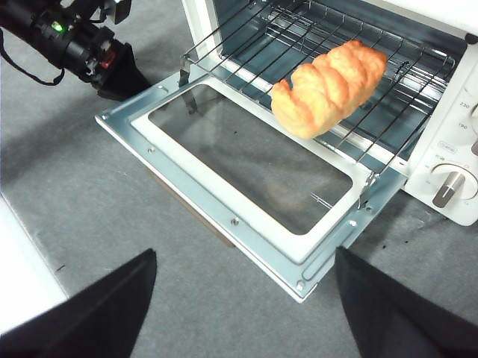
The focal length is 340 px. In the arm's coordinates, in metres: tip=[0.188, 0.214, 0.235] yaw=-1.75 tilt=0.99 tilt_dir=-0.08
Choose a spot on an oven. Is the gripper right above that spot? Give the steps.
Oven: at (289, 198)
Where the gripper would land: (281, 350)
Offset right in the picture ~ 0.018 m
Offset up in the picture ~ 0.150 m
Picture right, in the arm's axes = (cos(yaw), sin(yaw)) = (cos(-1.75), sin(-1.75)) = (-0.178, -0.984)
Picture up, in the arm's axes = (-sin(yaw), cos(yaw)) = (0.984, -0.178)
Move = offset right * picture right + offset up * picture up = 0.018 * (-0.178, -0.984) + 0.150 * (0.984, -0.178) = (0.144, -0.044) m
Goal = tip + move = (0.188, 0.214) + (0.144, -0.044) = (0.332, 0.170) m
Distance to move = sqrt(0.144**2 + (-0.044)**2) = 0.151 m
Lined up (within 0.02 m)? 0.151 >= 0.02, so no
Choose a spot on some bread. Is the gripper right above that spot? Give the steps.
Bread: at (332, 85)
Where the gripper would land: (281, 350)
Offset right in the picture ~ 0.061 m
Offset up in the picture ~ 0.180 m
Picture right, in the arm's axes = (cos(yaw), sin(yaw)) = (cos(-1.75), sin(-1.75)) = (-0.178, -0.984)
Picture up, in the arm's axes = (-sin(yaw), cos(yaw)) = (0.984, -0.178)
Move = offset right * picture right + offset up * picture up = 0.061 * (-0.178, -0.984) + 0.180 * (0.984, -0.178) = (0.166, -0.092) m
Goal = tip + move = (0.188, 0.214) + (0.166, -0.092) = (0.354, 0.122) m
Distance to move = sqrt(0.166**2 + (-0.092)**2) = 0.190 m
Lined up (within 0.02 m)? 0.190 >= 0.02, so no
